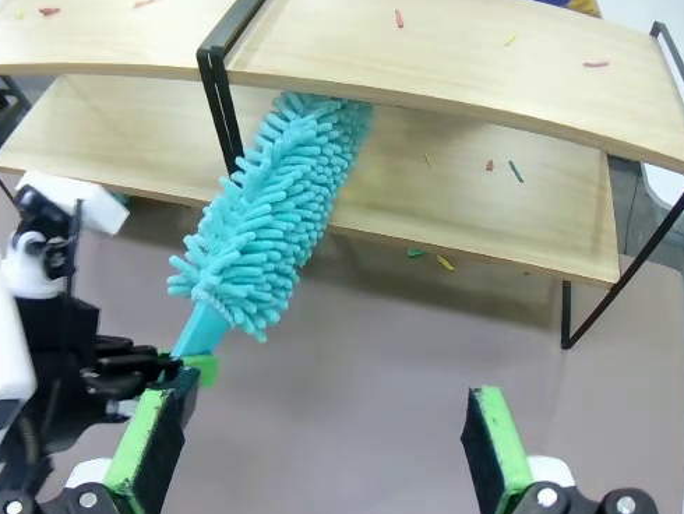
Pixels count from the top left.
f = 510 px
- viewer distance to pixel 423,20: 0.41 m
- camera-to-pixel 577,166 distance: 0.56 m
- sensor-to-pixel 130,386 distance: 0.26 m
